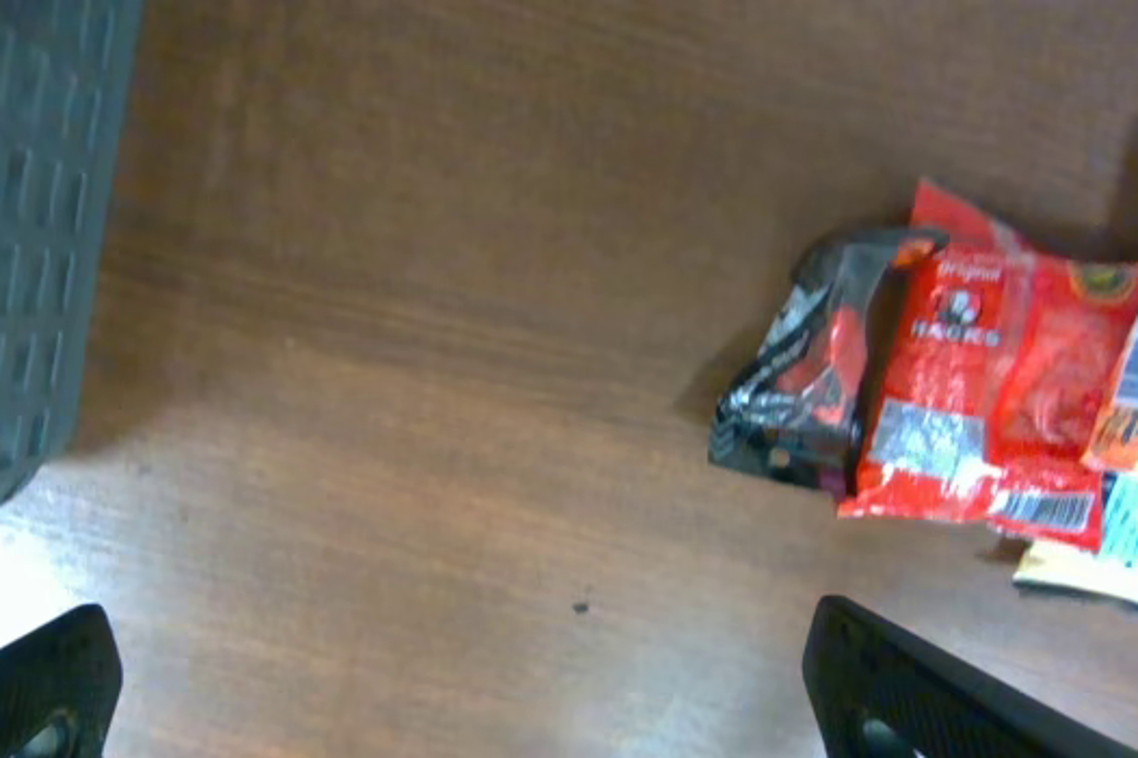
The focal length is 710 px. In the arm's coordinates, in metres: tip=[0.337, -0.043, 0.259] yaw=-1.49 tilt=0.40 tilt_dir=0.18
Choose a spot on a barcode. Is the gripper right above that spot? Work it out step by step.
Barcode: at (1059, 510)
Where the gripper would land: (486, 425)
Offset right in the picture ≈ 0.264 m
Offset up in the picture ≈ -0.030 m
Picture right, in the arm's axes = (cos(yaw), sin(yaw)) = (cos(-1.49), sin(-1.49)) = (0.081, -0.997)
Picture up, in the arm's axes = (-sin(yaw), cos(yaw)) = (0.997, 0.081)
Move = offset right × picture right + offset up × picture up = 0.264 × (0.081, -0.997) + (-0.030) × (0.997, 0.081) = (-0.009, -0.266) m
Target = tip + move = (0.337, -0.043) + (-0.009, -0.266) = (0.328, -0.309) m
Length of the move = √((-0.009)² + (-0.266)²) = 0.266 m
Lined up (within 0.02 m)? 0.266 ≥ 0.02, so no
